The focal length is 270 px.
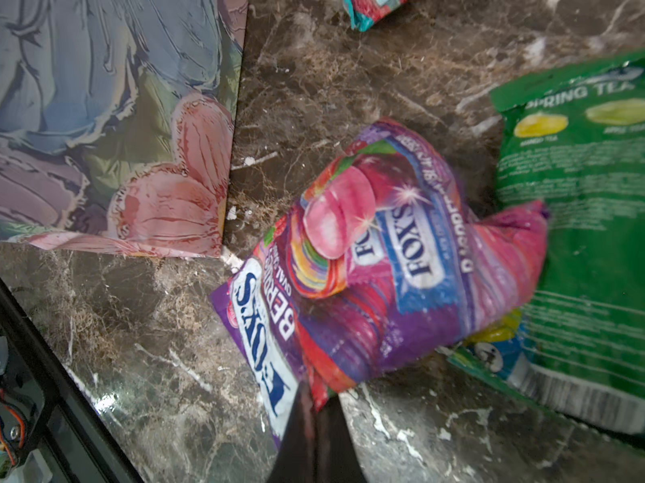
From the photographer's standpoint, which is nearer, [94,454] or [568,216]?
[568,216]

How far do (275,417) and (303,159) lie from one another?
0.143 meters

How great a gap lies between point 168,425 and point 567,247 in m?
0.252

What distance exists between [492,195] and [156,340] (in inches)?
9.75

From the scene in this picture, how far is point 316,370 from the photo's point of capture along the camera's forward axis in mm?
84

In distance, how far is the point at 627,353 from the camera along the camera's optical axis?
0.289 ft

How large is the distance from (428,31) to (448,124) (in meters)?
0.061

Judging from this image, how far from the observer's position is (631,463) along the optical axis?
0.366 ft

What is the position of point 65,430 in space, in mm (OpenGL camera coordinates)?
(-219, -151, -227)

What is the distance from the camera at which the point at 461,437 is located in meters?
0.132

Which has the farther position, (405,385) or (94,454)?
(94,454)

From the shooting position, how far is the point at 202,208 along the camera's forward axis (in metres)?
0.175

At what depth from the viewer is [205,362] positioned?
0.190m

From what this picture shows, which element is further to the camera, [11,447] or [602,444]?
[11,447]

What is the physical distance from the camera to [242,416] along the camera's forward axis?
0.174 meters

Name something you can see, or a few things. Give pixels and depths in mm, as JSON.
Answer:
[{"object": "green packet", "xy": [601, 208], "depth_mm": 97}]

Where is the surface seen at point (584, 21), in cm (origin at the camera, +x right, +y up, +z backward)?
(13.5, 10.7, -14.1)

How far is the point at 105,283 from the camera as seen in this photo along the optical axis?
0.785 feet
